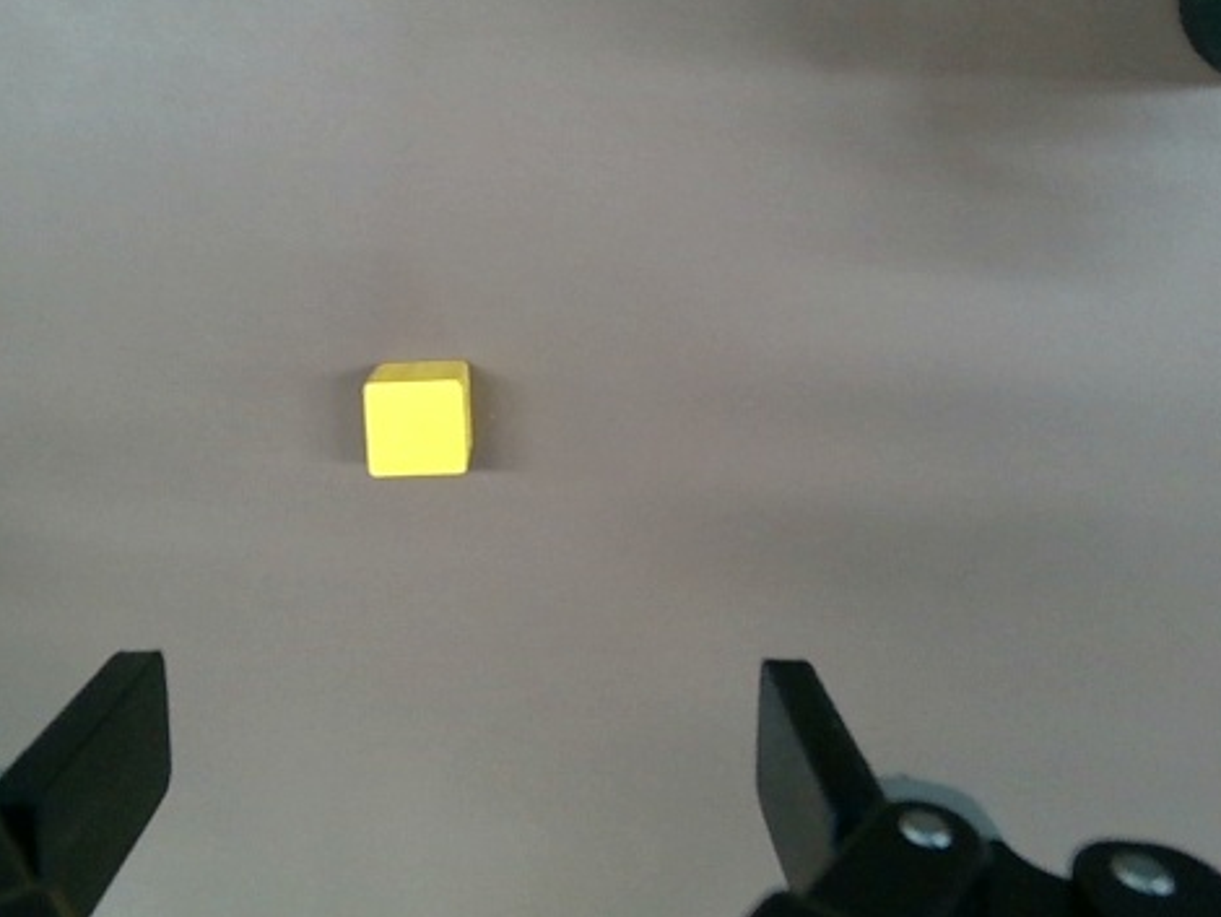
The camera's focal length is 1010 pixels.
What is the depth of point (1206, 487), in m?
0.56
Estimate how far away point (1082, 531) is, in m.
0.57
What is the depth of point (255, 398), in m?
0.55
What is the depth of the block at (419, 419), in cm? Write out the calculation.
Physical size ~ 5.3 cm
Edges: (365, 419), (471, 419)
Size in pixels = 471 - 365 = 106 px
Distance = focal length * physical size / size in pixels = 1010 * 5.3 / 106 = 50.5 cm
